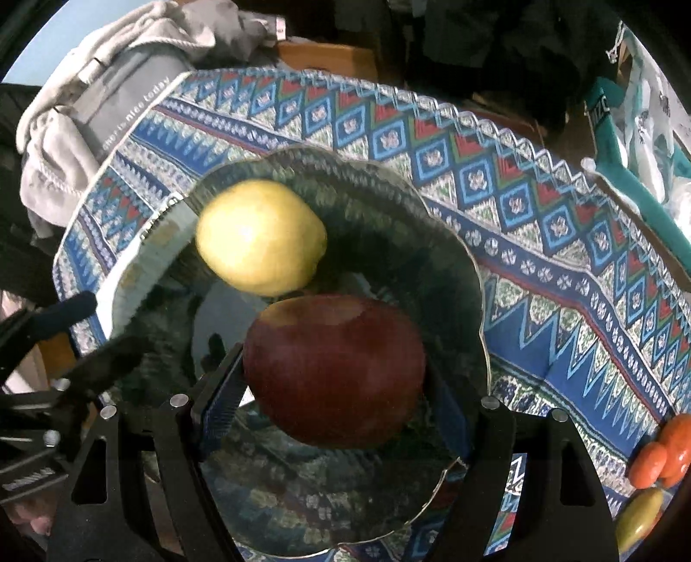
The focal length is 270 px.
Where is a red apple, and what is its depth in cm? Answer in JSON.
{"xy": [335, 368], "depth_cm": 7.9}
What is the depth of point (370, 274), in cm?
17.1
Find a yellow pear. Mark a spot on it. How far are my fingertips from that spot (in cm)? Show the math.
Where the fingertips would meet: at (336, 353), depth ≈ 12.9 cm
Yellow pear: at (259, 236), depth ≈ 13.8 cm
Forward = object depth - fingertip depth = 13.8 - 12.9 = 0.9 cm
Right of the fingertips ≈ -4.1 cm
Down from the fingertips ≈ -6.0 cm
Total distance = √(forward² + right² + down²) = √(0.9² + (-4.1)² + (-6.0)²) = 7.3 cm
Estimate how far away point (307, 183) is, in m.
0.18
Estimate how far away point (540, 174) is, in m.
0.14
